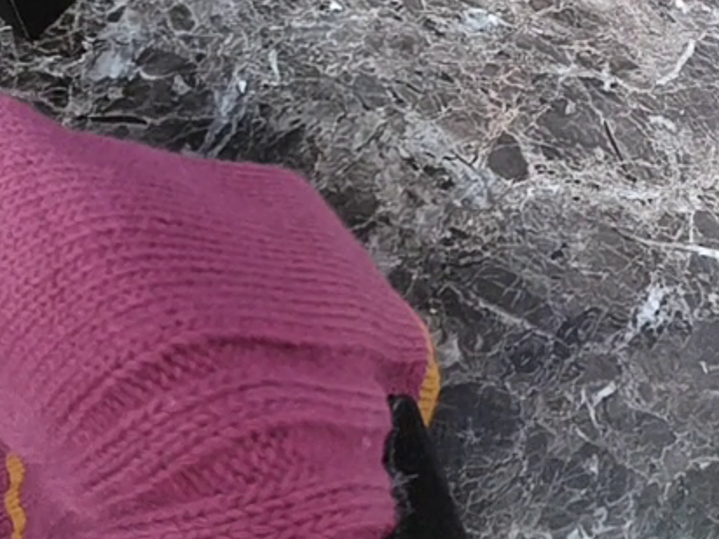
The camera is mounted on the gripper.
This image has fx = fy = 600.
Prompt: Would you say the spot at pixel 622,224 or the spot at pixel 400,456 is farther from the camera?
(1) the spot at pixel 400,456
(2) the spot at pixel 622,224
Response: 2

Prompt: Can you tell how far the spot at pixel 636,171 is from the camera?
(1) 337 mm
(2) 537 mm
(3) 211 mm
Response: 3

Prompt: Where along the depth axis is the spot at pixel 695,501, counting from the camera?
(1) 330 mm
(2) 198 mm
Response: 2

Prompt: Estimate how far from the lens the spot at pixel 674,429 is.
(1) 414 mm
(2) 199 mm
Response: 2

Prompt: Work out how far the spot at pixel 657,302 is from the camera's viewpoint.
(1) 432 mm
(2) 205 mm
Response: 2

